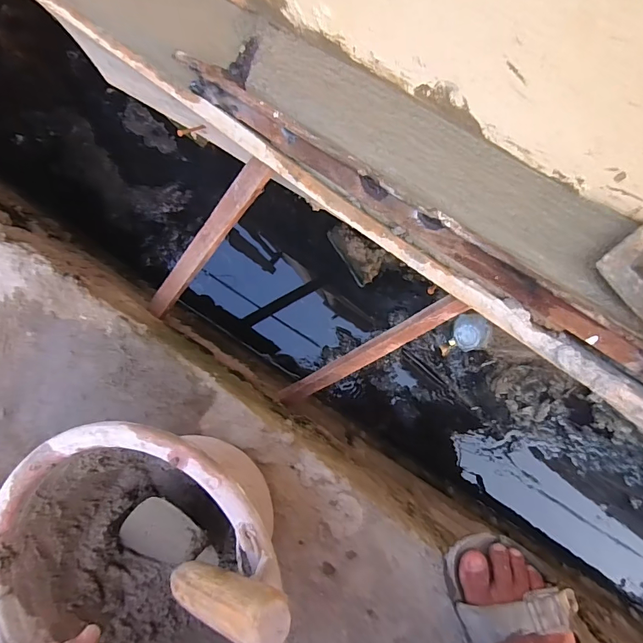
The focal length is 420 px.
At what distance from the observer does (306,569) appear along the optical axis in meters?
0.465

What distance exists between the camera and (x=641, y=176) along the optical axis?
12.08 inches

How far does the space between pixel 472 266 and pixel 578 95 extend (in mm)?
153

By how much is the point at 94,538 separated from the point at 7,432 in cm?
17.5

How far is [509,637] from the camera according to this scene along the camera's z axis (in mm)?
398

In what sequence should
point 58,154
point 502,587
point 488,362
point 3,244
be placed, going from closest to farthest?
point 502,587 → point 3,244 → point 488,362 → point 58,154

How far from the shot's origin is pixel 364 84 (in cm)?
39.5

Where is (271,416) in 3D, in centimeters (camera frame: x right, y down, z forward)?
(-6.0, 11.3, 49.8)

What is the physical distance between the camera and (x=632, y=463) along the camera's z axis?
754 mm

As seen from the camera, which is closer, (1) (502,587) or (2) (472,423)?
(1) (502,587)

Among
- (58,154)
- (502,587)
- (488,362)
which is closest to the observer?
(502,587)

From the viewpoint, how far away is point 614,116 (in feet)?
0.901

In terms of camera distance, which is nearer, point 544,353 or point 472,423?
point 544,353

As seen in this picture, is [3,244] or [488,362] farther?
[488,362]

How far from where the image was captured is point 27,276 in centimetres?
49.4

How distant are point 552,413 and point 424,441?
0.241 meters

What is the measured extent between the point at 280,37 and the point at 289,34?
0.010 metres

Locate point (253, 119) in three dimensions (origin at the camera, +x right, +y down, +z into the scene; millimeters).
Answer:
(-69, -203, 418)

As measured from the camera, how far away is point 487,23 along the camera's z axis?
0.891 feet

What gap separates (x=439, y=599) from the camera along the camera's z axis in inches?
17.25

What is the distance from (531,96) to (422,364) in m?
0.562

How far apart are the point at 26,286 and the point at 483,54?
0.526m

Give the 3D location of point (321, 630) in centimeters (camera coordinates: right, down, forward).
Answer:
(0.0, 33.7, 45.5)
